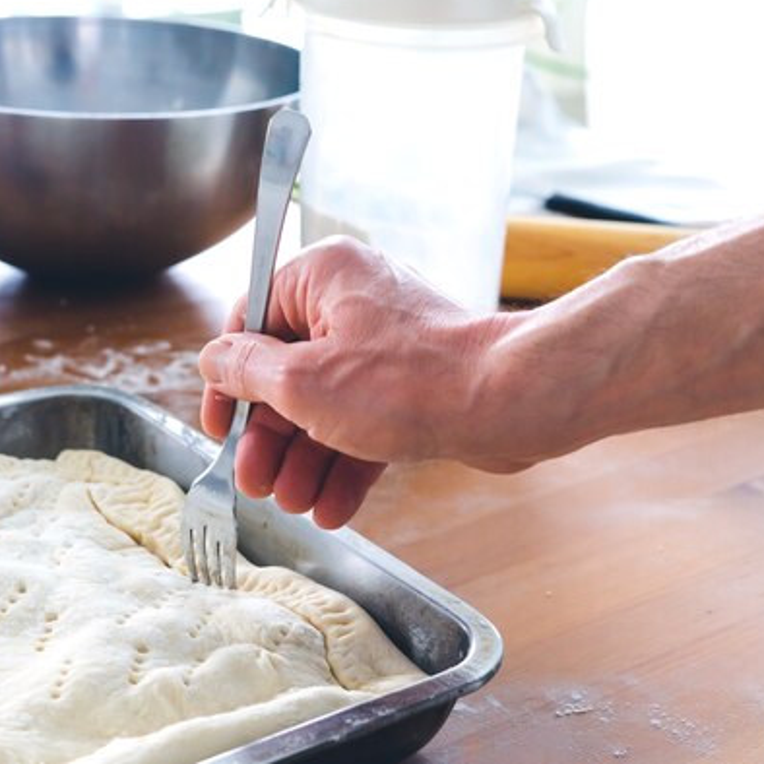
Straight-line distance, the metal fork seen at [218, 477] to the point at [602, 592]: 0.6 ft.
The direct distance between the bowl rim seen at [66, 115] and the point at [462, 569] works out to 1.2 ft.
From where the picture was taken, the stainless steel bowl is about 4.0 ft away.
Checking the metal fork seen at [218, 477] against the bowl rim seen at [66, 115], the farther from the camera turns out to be the bowl rim.
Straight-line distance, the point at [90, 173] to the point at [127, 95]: 0.6 ft.
